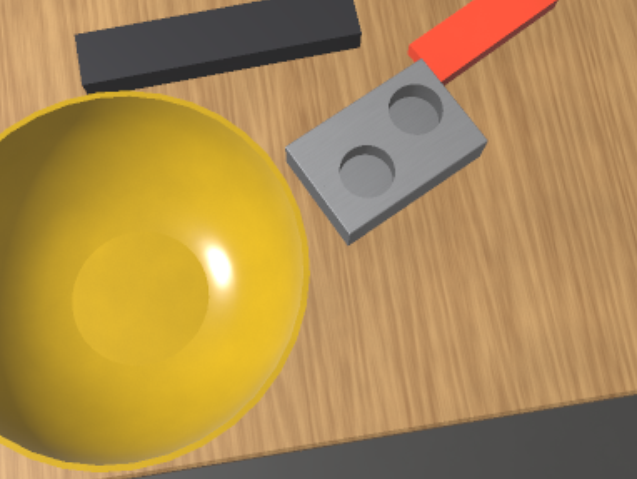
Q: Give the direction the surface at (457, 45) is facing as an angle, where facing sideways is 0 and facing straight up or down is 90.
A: ~90°
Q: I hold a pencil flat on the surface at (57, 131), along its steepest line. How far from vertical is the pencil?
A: ~17°
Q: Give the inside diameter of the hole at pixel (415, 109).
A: ~1.2 inches
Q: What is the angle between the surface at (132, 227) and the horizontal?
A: ~10°
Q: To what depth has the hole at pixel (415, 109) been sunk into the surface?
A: ~0.7 inches
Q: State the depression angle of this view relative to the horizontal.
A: ~75°
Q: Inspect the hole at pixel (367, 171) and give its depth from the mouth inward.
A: ~0.6 inches
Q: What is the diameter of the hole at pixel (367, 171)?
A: ~1.2 inches
